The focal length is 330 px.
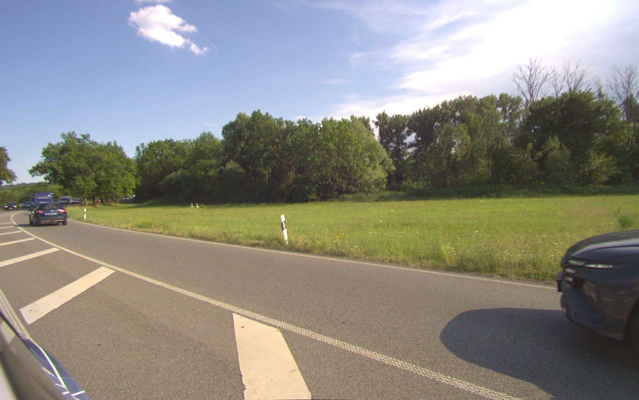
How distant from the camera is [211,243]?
11736 millimetres

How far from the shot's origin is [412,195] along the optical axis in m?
45.4

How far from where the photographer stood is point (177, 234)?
14630 millimetres

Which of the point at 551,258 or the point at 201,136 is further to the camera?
the point at 201,136

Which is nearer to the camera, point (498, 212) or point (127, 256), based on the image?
point (127, 256)

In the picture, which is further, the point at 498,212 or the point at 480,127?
the point at 480,127

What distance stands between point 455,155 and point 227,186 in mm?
44057

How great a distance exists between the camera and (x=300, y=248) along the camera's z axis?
31.5ft

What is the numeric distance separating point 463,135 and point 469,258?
137ft

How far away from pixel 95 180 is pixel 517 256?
83707 millimetres

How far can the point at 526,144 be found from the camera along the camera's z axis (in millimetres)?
40351

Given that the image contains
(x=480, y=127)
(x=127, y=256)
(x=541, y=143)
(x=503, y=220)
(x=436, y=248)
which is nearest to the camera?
(x=436, y=248)

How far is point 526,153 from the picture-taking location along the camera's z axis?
39031mm

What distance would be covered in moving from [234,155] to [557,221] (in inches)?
2711

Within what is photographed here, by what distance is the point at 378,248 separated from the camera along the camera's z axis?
8.67 metres

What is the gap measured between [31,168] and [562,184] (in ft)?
284

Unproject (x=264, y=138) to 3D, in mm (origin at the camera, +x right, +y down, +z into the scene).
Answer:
(-9212, -10746, 60492)

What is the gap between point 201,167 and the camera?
71540 millimetres

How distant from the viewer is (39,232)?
18.4 m

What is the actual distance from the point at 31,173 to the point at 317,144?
5721 centimetres

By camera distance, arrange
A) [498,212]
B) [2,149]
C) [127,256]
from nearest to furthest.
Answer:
[127,256] < [498,212] < [2,149]

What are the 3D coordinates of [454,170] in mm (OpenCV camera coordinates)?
(19366, -3860, 45995)

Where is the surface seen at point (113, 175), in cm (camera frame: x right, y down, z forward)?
(-4295, -492, 7093)
